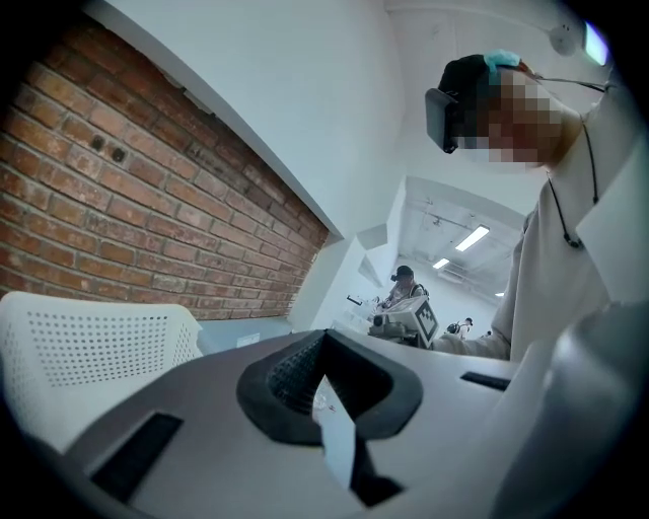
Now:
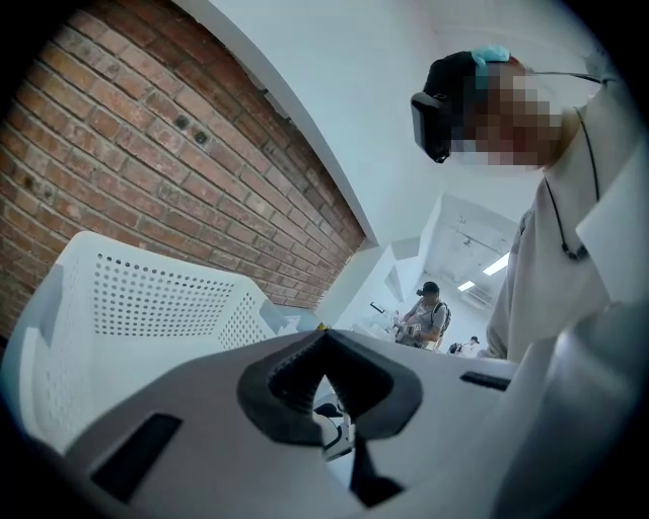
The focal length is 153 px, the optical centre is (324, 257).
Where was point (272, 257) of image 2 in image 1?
[222, 271]
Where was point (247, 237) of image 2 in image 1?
[188, 254]
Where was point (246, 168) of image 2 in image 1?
[171, 178]
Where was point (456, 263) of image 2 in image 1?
[428, 243]
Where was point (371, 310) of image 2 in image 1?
[349, 304]
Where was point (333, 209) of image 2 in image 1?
[284, 206]
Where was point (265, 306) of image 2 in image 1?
[200, 337]
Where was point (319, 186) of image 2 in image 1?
[263, 183]
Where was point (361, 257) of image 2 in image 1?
[328, 253]
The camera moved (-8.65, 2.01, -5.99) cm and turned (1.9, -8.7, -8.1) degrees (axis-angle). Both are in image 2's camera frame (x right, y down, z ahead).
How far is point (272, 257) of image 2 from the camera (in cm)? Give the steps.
Same point in image 1: (222, 271)
Lens distortion: too large to triangulate
Depth by eye ≈ 62.0 cm
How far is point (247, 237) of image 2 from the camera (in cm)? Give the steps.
Same point in image 1: (188, 254)
Lens distortion: too large to triangulate
Depth by eye ≈ 50.6 cm
